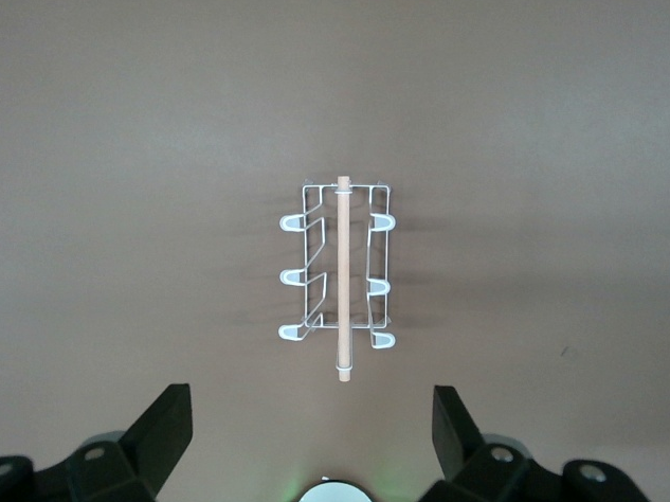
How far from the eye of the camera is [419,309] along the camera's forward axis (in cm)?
67.0

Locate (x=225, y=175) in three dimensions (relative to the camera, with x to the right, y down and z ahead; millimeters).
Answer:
(-172, -119, 649)

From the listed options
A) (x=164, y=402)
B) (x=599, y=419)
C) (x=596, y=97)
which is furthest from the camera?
(x=599, y=419)

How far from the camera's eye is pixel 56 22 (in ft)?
2.047

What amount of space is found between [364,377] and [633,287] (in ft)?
1.501

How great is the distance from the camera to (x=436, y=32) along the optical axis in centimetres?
59.9

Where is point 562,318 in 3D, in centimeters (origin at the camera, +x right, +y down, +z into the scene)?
(37.1, 11.0, 66.0)

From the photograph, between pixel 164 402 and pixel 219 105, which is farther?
pixel 219 105

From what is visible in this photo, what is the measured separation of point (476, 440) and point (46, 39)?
79.8cm

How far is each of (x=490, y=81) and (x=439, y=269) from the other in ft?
0.962

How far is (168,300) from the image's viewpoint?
2.260 feet

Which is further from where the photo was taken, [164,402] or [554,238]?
[554,238]

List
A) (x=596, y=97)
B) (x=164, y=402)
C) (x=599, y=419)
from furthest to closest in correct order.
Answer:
(x=599, y=419) > (x=596, y=97) > (x=164, y=402)

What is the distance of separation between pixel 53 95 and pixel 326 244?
19.13 inches

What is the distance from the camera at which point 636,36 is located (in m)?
0.587

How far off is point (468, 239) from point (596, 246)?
20.1 cm

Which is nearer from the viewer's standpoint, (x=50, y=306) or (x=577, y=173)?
(x=577, y=173)

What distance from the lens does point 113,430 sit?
735mm

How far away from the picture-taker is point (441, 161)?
2.064 feet

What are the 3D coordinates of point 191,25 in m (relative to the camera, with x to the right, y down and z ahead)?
(-0.216, -0.337, 0.615)

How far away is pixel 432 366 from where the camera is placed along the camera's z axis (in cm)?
68.5

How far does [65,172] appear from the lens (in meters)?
0.661

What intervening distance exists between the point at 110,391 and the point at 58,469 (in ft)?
2.370
